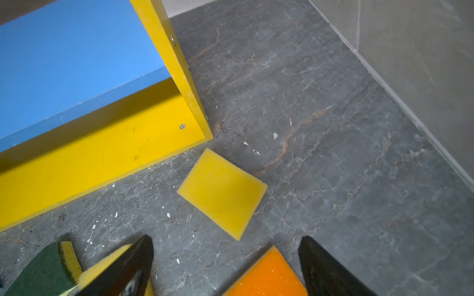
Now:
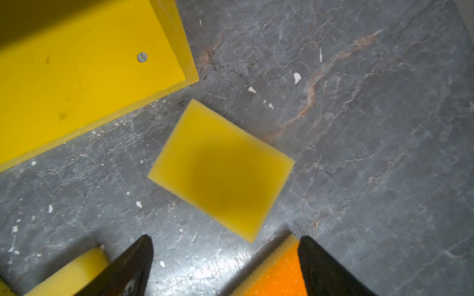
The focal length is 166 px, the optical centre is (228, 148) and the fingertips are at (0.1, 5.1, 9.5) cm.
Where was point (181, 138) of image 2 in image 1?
[198, 170]
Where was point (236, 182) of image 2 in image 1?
[230, 198]
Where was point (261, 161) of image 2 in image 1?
[246, 184]
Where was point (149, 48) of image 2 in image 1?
[186, 122]
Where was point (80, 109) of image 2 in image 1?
[145, 154]
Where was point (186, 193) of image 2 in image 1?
[198, 202]
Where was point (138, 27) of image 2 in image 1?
[182, 111]
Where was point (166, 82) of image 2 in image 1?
[194, 139]
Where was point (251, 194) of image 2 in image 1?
[239, 207]
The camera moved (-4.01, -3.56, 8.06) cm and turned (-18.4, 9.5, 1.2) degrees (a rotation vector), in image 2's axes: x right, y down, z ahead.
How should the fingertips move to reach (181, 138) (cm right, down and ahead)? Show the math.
Same point in image 1: (198, 170)
Lens distortion: small, but non-square pixels can throw off triangulation
Depth: about 13.7 cm
Right of the camera = (x - centre x) * depth / focal length = (181 - 228) * 13.7 / 166 = -3.9 cm
Down from the camera = (y - centre y) * depth / focal length = (138 - 148) * 13.7 / 166 = -0.8 cm
From the fingertips = (right, down, depth) - fingertips = (-3.9, -0.8, 13.7) - (0.1, 5.1, 9.5) = (-4.0, -5.9, 4.2) cm
Between the fingers? no
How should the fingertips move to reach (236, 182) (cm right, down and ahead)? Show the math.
Same point in image 1: (230, 198)
Lens distortion: small
With the camera's turn undone = (230, 198) rotated by (18.4, -9.5, -1.2) degrees = (203, 144)
Parallax in y = 144 - 182 = -38 px
Pixels from centre = 144 - 148 = -4 px
Depth = (focal length * move down - pixels from centre * move ahead) / parallax = (166 * (-3.56) - (-4) * 8.06) / (-38) = (-590.96 - (-32.24)) / (-38) = -558.72 / (-38) = 14.7 cm
Right of the camera: about 0.7 cm
Down from the camera: about 2.8 cm
From the fingertips = (right, down, depth) - fingertips = (0.7, 2.8, 14.7) - (0.1, 5.1, 9.5) = (0.6, -2.3, 5.2) cm
Between the fingers? no
